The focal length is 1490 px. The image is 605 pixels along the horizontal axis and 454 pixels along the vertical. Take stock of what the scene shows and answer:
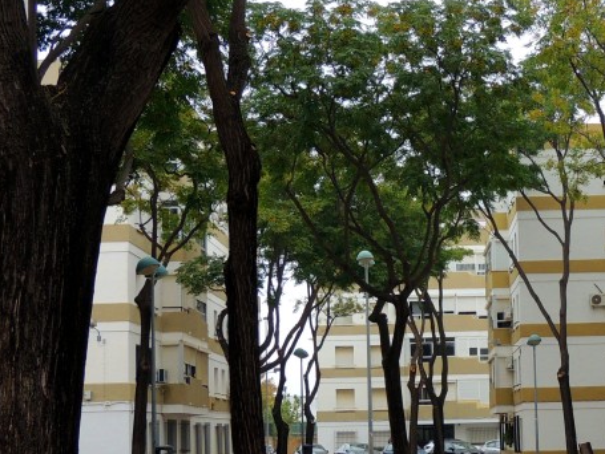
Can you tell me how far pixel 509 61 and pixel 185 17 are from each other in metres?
11.7

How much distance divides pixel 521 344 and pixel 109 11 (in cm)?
6086

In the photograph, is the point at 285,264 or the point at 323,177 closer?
the point at 323,177

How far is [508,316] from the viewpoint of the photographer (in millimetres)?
76725

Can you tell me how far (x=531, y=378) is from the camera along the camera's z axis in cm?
6794

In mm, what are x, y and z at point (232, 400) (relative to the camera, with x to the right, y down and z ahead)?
(-814, 2016, 17395)

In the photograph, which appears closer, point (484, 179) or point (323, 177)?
point (484, 179)

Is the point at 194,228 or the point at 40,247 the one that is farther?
the point at 194,228

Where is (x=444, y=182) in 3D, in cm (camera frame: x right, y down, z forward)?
(298, -94, 3111)

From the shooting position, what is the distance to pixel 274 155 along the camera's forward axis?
31726 millimetres

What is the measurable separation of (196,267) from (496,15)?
25.9 metres

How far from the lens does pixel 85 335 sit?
8.17 m

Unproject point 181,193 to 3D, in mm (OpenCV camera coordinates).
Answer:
(-2784, -783, 34776)

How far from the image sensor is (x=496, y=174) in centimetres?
3185

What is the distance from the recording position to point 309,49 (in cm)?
2937

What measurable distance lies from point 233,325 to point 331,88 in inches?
508

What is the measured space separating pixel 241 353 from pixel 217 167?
16.3 m

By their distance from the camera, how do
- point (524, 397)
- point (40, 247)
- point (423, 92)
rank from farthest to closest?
point (524, 397) > point (423, 92) > point (40, 247)

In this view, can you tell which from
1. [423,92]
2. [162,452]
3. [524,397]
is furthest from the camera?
[524,397]

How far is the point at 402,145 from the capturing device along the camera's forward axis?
31826 millimetres

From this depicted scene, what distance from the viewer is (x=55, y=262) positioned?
7.95 meters

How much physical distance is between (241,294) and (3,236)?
9.26 m

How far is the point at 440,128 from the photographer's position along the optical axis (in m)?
30.5
